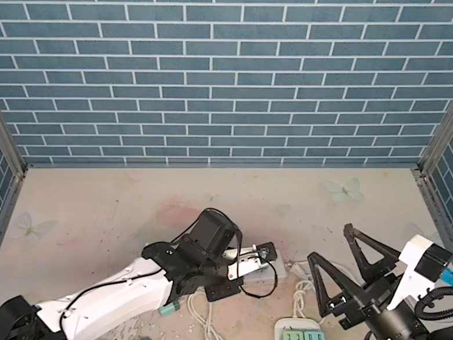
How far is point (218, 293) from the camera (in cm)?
76.6
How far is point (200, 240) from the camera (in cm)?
65.8
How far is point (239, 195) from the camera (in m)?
1.179
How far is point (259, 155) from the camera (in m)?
1.255
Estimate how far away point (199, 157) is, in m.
1.251
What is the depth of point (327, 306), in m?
0.531
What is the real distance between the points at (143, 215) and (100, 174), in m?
0.220
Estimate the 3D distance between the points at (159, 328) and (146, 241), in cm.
23.3
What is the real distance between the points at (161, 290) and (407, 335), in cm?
31.4
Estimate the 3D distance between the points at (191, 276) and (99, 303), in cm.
14.7
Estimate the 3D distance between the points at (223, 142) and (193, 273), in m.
0.653
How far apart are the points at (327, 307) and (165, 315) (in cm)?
48.7
